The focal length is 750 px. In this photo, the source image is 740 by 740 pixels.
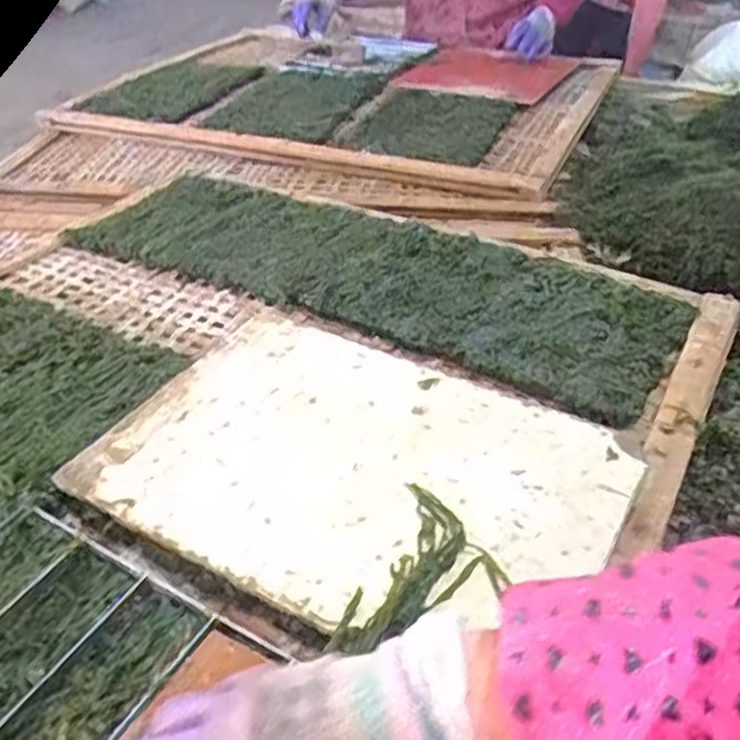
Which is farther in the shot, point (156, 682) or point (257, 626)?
point (257, 626)

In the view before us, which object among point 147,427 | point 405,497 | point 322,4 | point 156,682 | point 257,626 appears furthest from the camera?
point 322,4

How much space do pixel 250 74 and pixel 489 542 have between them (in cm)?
129.7

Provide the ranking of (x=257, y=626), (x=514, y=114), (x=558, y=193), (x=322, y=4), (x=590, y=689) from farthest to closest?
(x=322, y=4)
(x=514, y=114)
(x=558, y=193)
(x=257, y=626)
(x=590, y=689)

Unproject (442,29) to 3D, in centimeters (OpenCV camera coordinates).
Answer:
(16.7, -78.6, 172.5)

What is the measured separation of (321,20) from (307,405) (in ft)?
4.262

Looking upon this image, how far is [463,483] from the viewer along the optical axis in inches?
21.89

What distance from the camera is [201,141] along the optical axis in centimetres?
127.6

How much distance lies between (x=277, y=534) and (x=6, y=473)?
0.730 ft

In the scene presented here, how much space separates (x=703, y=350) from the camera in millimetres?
729

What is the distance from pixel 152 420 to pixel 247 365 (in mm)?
100

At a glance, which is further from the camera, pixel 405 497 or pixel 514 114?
pixel 514 114

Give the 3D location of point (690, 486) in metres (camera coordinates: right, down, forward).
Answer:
(0.289, 0.105, 0.676)

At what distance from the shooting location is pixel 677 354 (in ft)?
2.403

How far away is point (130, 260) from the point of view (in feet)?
2.844

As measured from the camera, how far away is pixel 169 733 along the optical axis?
316mm

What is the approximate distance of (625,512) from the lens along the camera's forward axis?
1.754 feet

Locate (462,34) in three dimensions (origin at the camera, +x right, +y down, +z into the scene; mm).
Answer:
(210, -762, 1696)

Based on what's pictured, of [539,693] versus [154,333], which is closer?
[539,693]

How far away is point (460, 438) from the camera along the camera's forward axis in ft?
1.952

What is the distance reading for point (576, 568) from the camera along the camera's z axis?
0.500 m

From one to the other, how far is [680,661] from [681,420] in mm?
415

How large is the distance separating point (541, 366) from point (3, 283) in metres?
0.601
